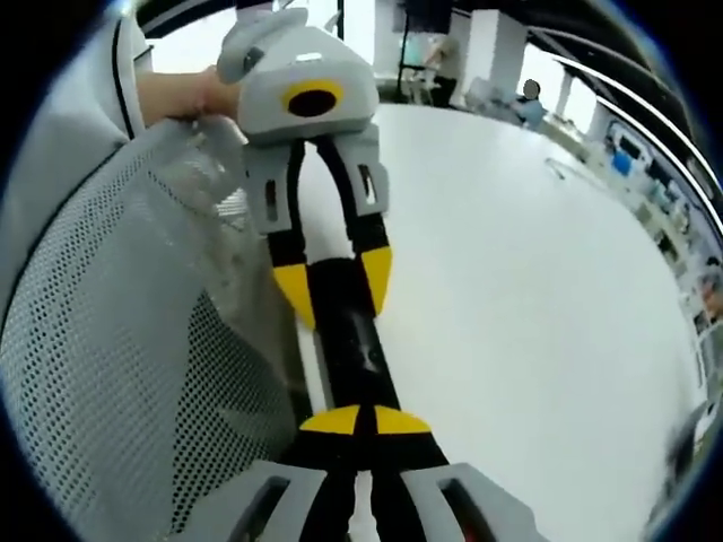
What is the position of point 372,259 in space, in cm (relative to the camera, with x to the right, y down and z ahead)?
(0.6, -2.0, 15.4)

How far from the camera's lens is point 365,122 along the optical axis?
117mm

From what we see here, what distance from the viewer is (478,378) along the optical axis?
0.147 m

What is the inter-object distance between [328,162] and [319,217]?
9.5 centimetres

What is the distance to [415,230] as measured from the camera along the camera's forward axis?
22.9cm

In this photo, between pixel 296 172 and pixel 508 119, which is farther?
pixel 508 119

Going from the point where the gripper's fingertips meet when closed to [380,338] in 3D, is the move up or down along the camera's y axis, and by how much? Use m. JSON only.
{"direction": "up", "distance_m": 0.022}

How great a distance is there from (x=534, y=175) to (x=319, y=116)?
479 mm

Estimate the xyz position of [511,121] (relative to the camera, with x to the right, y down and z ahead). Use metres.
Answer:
(1.370, -1.561, 1.467)

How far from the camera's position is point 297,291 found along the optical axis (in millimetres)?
150

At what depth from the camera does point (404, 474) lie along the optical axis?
0.170ft

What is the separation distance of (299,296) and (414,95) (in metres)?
2.271

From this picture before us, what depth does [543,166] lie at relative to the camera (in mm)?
406

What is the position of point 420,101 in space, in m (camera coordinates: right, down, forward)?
(0.525, -1.708, 1.608)

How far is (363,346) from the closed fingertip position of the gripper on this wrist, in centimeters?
3.1

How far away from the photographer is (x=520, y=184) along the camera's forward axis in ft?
1.043

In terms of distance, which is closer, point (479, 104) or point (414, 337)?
point (414, 337)

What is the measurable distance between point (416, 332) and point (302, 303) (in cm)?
8.3

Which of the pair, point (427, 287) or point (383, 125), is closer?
point (427, 287)

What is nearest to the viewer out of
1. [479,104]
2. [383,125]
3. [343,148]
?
[343,148]

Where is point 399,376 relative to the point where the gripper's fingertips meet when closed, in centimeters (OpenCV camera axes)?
(1.3, 0.1, 2.2)

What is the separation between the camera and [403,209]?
248 millimetres

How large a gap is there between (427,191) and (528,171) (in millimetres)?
304

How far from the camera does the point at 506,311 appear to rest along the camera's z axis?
0.178 meters

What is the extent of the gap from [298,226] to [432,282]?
4.51 inches

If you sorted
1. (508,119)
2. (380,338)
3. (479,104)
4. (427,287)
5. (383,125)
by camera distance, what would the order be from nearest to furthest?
(380,338), (427,287), (383,125), (508,119), (479,104)

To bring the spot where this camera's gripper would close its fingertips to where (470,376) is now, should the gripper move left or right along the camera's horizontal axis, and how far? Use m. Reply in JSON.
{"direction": "right", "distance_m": 0.064}
